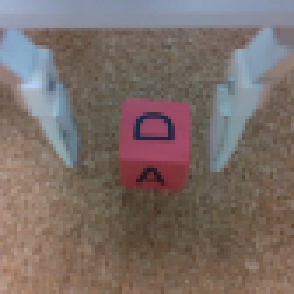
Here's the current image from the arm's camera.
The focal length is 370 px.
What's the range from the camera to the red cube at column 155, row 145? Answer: Maybe 17.6 centimetres.
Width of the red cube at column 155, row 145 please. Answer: Maybe 3.4 centimetres.
